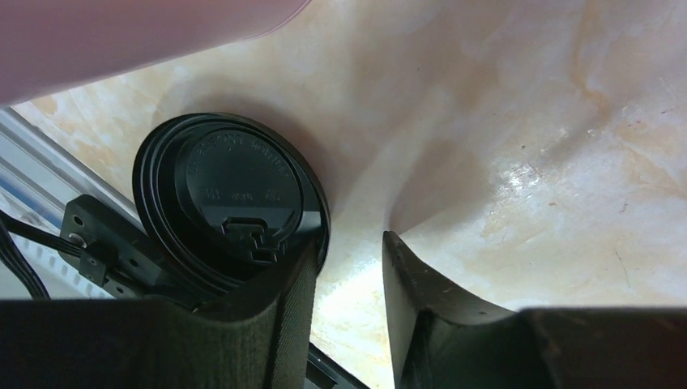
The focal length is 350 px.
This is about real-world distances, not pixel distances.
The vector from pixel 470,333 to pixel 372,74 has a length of 9.7 cm.
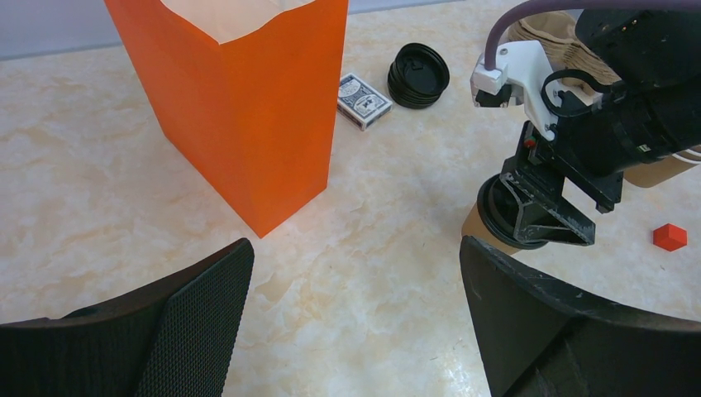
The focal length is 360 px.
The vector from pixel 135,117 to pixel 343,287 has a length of 37.3 cm.
